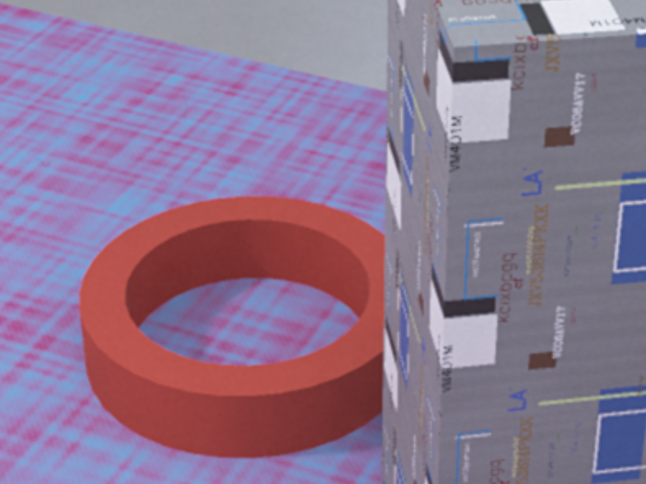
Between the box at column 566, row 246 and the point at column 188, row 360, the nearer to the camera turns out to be the box at column 566, row 246.
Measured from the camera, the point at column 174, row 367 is 54 centimetres away.
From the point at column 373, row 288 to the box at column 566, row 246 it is 19 centimetres.
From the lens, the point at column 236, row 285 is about 61 centimetres away.
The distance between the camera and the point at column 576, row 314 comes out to 39 centimetres.
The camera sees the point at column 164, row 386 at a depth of 53 centimetres.
